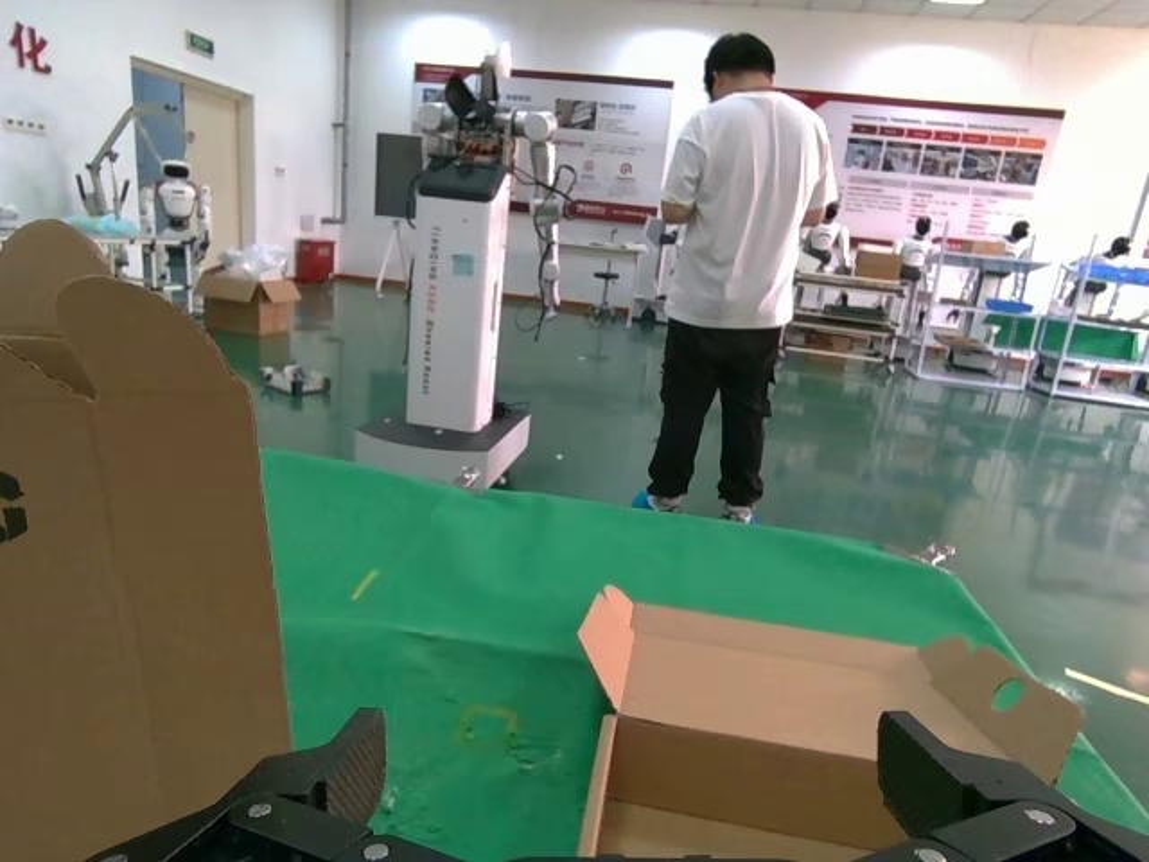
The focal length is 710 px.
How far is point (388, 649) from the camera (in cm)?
50.0
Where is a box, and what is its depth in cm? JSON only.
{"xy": [808, 721], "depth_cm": 47.6}
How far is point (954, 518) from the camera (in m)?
2.973
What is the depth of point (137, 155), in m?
5.569
